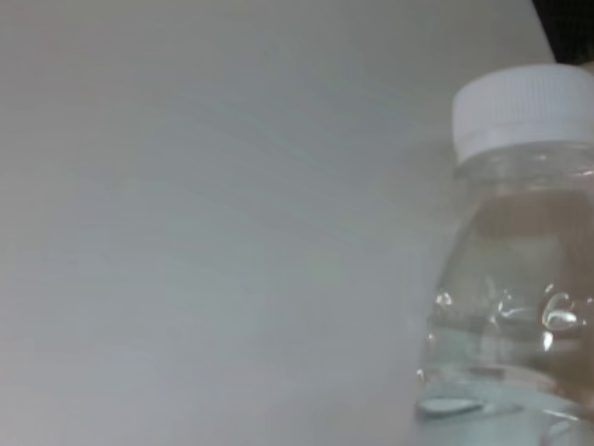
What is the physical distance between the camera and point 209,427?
191 mm

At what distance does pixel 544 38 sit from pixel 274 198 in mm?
85

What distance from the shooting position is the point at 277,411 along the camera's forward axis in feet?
0.634

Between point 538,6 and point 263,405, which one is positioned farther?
point 538,6

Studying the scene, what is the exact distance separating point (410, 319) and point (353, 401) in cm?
2.4

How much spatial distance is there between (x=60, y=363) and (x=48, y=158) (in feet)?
0.159

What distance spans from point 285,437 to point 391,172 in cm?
7.0

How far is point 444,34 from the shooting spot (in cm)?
21.6

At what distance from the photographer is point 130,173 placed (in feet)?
0.663

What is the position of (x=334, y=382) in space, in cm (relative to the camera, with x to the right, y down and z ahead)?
(0.9, 3.8, 19.5)

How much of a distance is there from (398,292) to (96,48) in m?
0.095

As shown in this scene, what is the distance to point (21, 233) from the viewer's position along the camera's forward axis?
197 mm

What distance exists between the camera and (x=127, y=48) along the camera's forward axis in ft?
0.684

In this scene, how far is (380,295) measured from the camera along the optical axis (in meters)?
0.201

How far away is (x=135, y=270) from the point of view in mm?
197

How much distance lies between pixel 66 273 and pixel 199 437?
49 mm

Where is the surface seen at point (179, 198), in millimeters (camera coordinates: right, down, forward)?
(-28, -6, 202)

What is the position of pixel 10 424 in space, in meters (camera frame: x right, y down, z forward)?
(-0.063, 0.045, 0.189)

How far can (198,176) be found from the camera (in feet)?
0.667
